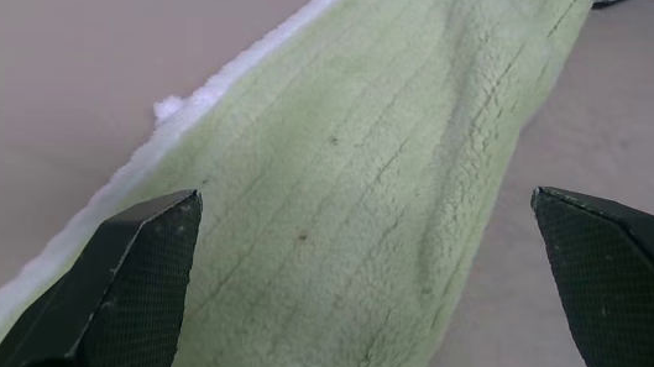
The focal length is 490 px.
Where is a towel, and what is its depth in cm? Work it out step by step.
Pixel: (348, 148)
Opposite edges: (167, 101), (435, 347)
Span in the image = sqrt((435 - 167)^2 + (347 - 101)^2) = 364 px
Physical span ≈ 12.2 cm
Depth = focal length * physical span / span in the image = 490 * 12.2 / 364 = 16.4 cm
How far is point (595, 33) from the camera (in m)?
0.229
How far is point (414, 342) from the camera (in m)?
0.140
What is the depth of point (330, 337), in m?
0.135
